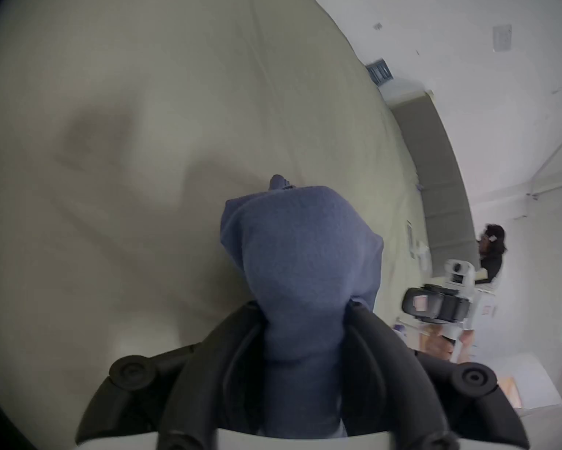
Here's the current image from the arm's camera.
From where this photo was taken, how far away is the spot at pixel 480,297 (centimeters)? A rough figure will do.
~19 centimetres

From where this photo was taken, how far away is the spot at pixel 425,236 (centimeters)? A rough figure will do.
~88 centimetres

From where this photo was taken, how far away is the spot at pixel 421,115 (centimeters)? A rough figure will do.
~96 centimetres

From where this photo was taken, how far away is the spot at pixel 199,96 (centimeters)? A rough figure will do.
~12 centimetres

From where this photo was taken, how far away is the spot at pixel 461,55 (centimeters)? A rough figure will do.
~60 centimetres

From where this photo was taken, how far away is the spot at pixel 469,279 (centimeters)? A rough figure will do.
~21 centimetres

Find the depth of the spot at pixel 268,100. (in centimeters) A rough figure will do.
~17 centimetres

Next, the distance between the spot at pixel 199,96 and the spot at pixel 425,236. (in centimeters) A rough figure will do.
~111 centimetres

